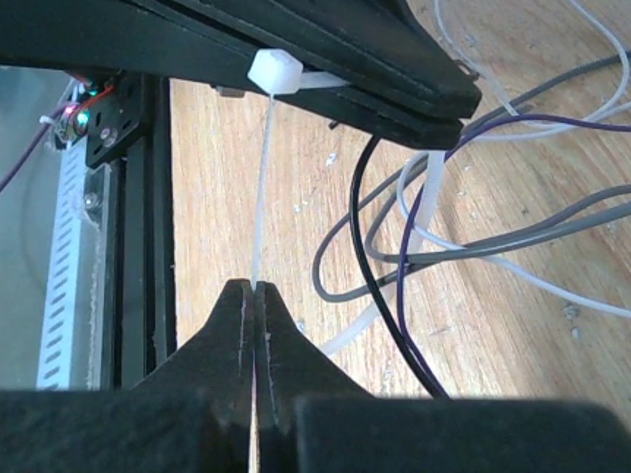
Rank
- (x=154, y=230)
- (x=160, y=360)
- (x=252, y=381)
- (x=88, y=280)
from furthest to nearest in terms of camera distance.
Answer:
(x=88, y=280)
(x=154, y=230)
(x=160, y=360)
(x=252, y=381)

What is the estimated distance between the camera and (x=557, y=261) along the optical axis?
200 mm

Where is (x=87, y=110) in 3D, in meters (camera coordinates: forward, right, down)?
(0.476, -0.195, -0.108)

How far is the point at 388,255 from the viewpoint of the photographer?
240 millimetres

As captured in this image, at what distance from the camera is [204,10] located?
118mm

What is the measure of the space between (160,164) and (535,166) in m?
0.251

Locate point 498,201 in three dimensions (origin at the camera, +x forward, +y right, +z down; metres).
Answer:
(0.221, 0.068, -0.013)

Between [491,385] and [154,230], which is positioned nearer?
[491,385]

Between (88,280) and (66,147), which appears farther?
(66,147)

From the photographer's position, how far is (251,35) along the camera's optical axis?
11.9 cm

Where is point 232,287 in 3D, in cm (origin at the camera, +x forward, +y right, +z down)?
(13.7, -2.0, 1.2)

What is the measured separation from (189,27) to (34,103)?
56.6cm

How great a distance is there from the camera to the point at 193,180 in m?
0.356

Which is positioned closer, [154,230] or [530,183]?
[530,183]

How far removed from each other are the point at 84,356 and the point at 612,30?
0.324 meters

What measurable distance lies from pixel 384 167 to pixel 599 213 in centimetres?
9.3

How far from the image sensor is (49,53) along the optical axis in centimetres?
12.6

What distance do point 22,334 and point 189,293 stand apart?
183 mm

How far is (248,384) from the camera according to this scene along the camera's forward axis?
3.25 inches

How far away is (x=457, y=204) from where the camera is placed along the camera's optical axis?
23.1 cm

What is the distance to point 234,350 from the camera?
95 mm

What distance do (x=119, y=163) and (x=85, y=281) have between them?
0.095 metres

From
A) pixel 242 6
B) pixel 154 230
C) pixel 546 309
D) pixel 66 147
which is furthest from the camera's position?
pixel 66 147
